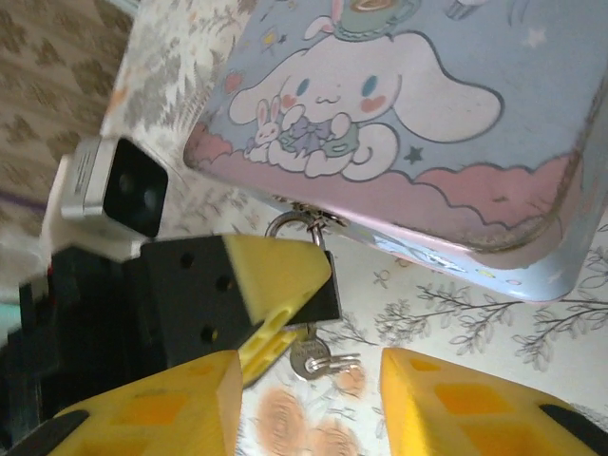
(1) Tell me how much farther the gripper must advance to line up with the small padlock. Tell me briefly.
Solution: Still 0.047 m.
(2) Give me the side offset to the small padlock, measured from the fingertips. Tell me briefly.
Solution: Best guess: 0.006 m to the right.
